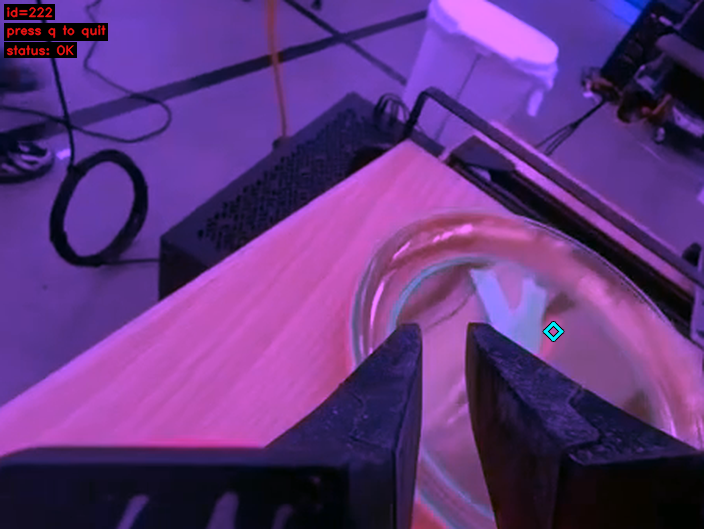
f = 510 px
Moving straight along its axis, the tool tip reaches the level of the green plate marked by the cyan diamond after 95 millimeters.
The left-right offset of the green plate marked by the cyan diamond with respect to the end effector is 54 millimeters right.
